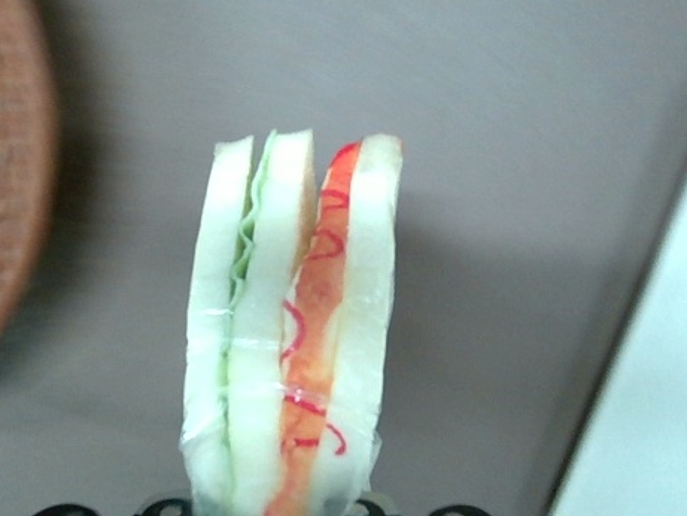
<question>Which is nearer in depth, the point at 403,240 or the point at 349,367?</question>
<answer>The point at 349,367.</answer>
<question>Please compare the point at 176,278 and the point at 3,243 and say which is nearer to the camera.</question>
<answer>The point at 3,243.</answer>
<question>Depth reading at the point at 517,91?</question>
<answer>25.3 centimetres.</answer>
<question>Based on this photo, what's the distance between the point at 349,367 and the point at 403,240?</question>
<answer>16.2 centimetres.</answer>
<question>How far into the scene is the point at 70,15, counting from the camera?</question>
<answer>26.2 centimetres.</answer>
